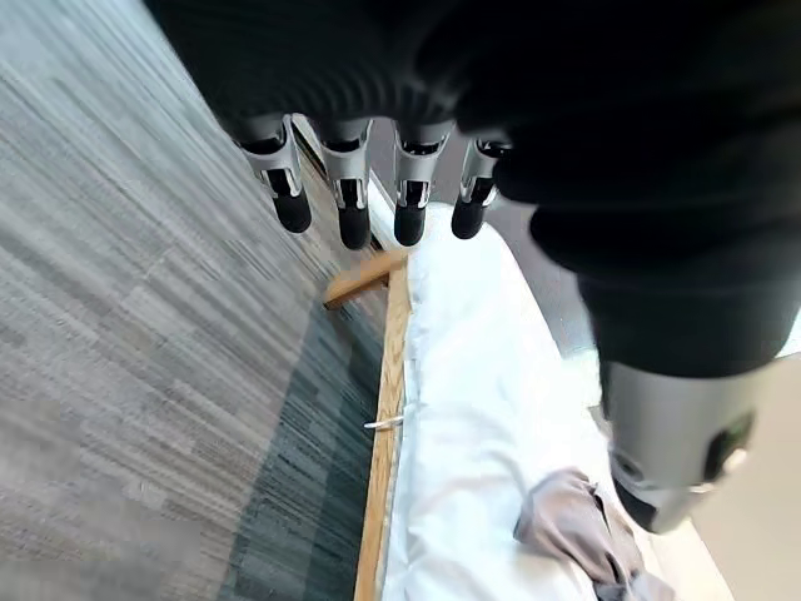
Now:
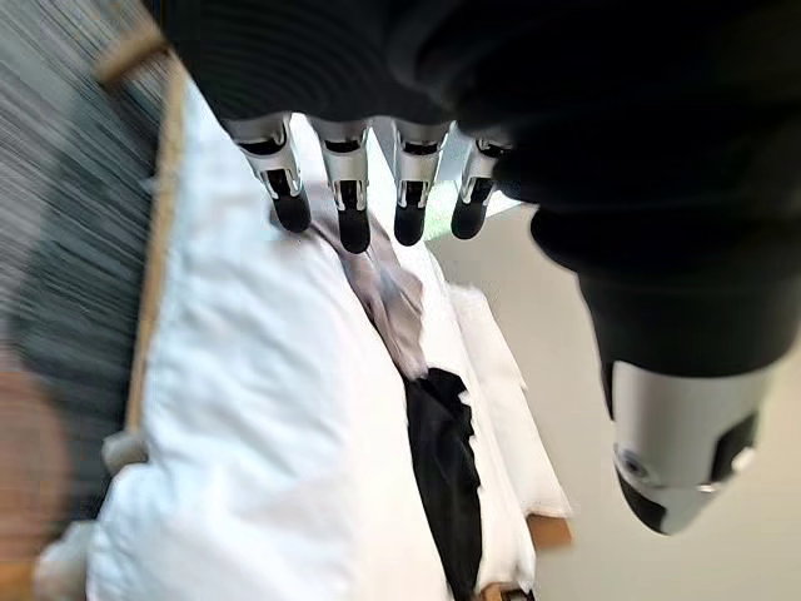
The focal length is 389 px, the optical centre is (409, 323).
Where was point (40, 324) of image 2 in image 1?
[254, 542]
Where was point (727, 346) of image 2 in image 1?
on the gripper
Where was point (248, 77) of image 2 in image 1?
on the gripper
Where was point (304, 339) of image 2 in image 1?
out of view
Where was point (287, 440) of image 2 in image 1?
out of view
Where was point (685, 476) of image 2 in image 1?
on the gripper
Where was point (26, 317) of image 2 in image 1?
[245, 535]
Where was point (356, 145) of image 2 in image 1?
on the gripper
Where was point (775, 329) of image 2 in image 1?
on the gripper
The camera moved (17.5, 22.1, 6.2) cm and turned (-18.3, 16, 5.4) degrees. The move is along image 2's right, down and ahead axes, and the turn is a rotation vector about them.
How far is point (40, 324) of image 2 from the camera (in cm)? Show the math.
Match in image 1: (254, 542)
Lens distortion: small
Without the rotation = (254, 542) rotated by (18.3, -16, -5.4) degrees = (158, 437)
Disparity in x = 158 - 40 = 118 px
Pixels from centre = 158 - 409 = -251 px
Depth = (focal length · move right - pixels from centre · move ahead) / disparity = (389 · 17.5 - (-251) · 6.2) / 118 = (6807.5 - (-1556.2)) / 118 = 8363.7 / 118 = 70.9 cm
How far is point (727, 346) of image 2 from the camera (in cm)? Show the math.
Match in image 1: it moves with the camera, so can't triangulate
Depth by eye ≈ 7.5 cm
